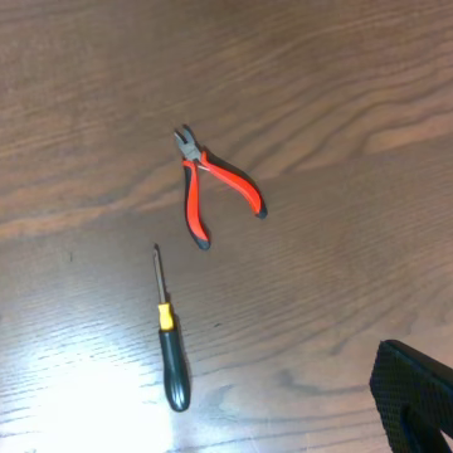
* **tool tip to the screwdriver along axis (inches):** 8.2
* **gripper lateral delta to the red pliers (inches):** right by 0.8
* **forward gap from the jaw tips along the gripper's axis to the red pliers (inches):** 11.2
